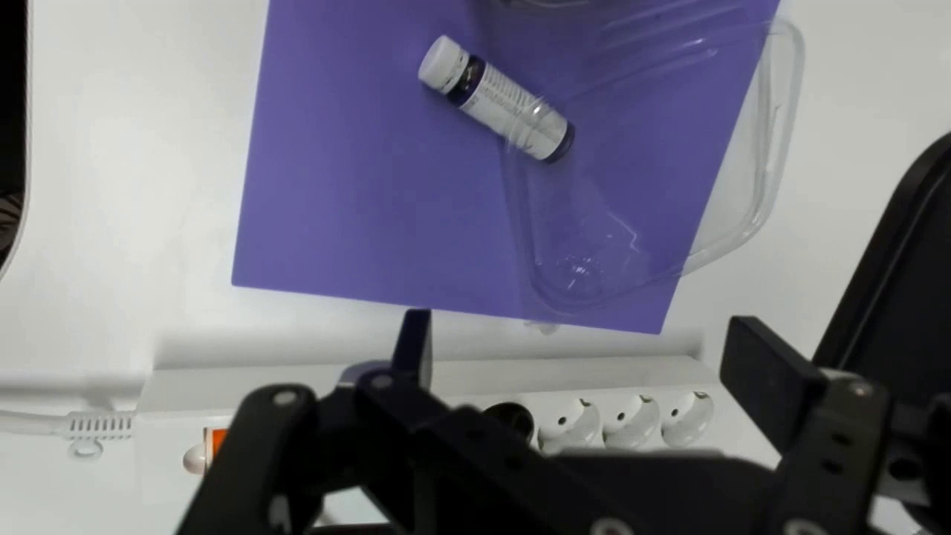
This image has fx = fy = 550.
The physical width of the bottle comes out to 0.9 inches.
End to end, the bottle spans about 3.2 inches.
